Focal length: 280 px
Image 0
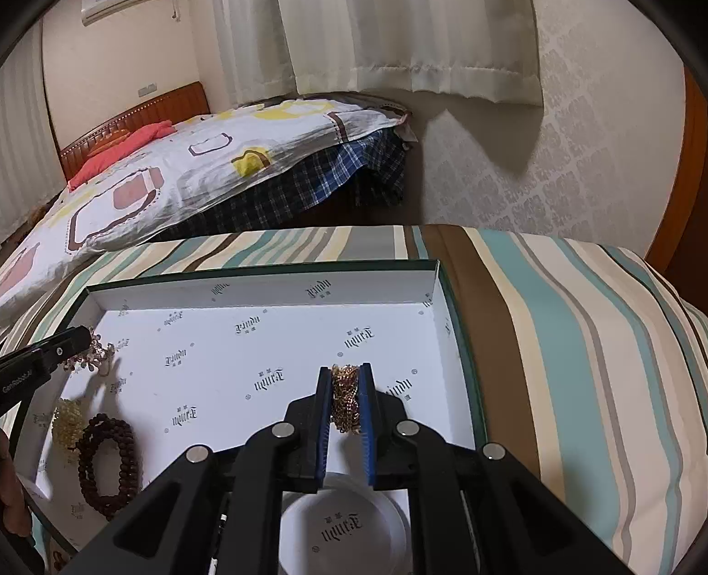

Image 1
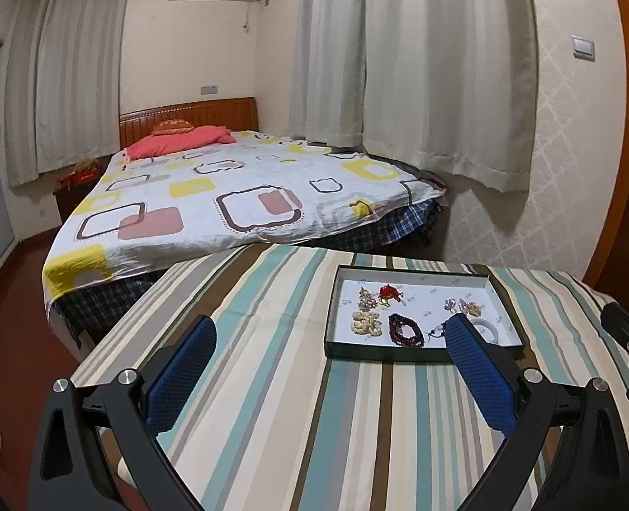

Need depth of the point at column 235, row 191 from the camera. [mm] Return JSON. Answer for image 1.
{"value_mm": 912}

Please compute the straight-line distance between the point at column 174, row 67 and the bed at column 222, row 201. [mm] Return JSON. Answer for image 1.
{"value_mm": 2169}

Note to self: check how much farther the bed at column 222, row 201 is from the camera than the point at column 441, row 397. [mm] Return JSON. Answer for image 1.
{"value_mm": 518}

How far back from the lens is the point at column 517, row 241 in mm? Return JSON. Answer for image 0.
{"value_mm": 270}

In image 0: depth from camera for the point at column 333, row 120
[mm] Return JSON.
{"value_mm": 609}

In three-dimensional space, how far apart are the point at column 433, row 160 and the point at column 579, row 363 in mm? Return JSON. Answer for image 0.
{"value_mm": 740}

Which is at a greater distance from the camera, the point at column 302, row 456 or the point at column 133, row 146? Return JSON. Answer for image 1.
{"value": "point at column 133, row 146"}

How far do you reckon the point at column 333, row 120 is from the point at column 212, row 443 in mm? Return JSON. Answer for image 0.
{"value_mm": 703}

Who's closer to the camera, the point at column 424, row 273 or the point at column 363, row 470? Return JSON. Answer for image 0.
{"value": "point at column 363, row 470"}

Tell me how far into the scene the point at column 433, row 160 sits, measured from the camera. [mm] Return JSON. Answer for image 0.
{"value_mm": 736}

